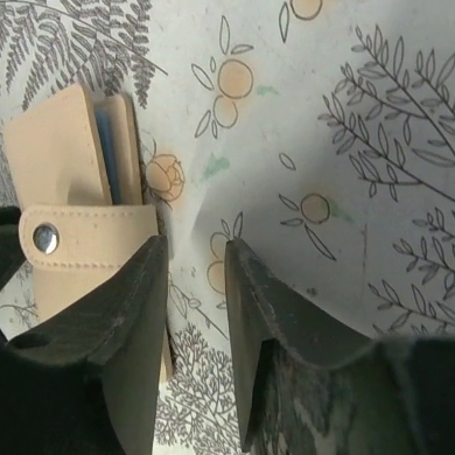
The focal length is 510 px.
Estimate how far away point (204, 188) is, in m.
0.16
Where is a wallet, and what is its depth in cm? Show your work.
Location: (69, 140)
Edges: (21, 211), (141, 184)
Size in the image = sqrt((141 - 21)**2 + (211 - 184)**2) = 123 px
Physical size ~ 4.1 cm
Distance from the camera = focal length * physical size / size in the image = 510 * 4.1 / 123 = 17.0 cm
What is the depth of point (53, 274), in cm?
18.5
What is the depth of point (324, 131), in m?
0.13
